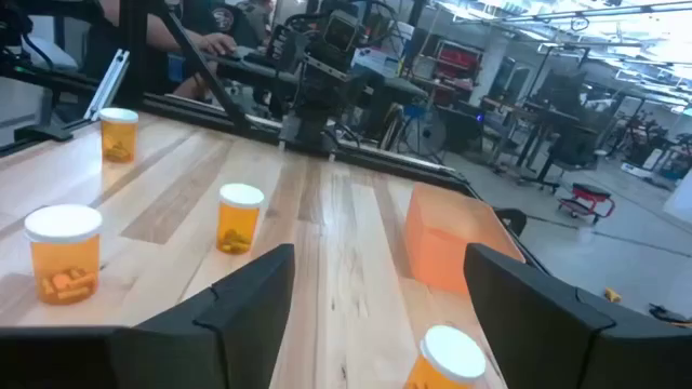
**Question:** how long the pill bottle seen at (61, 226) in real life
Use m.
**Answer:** 0.077 m

